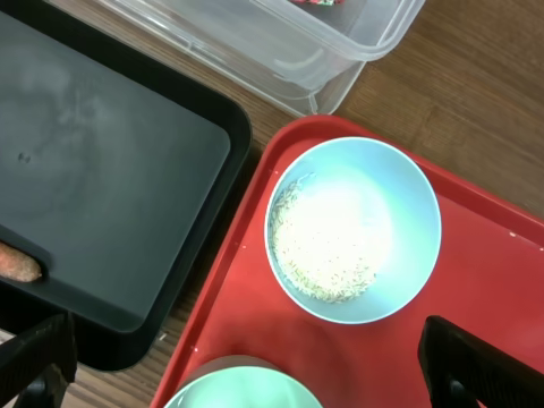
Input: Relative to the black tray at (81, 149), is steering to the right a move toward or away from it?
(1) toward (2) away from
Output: 2
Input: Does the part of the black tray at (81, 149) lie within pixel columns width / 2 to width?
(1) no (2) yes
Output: 1
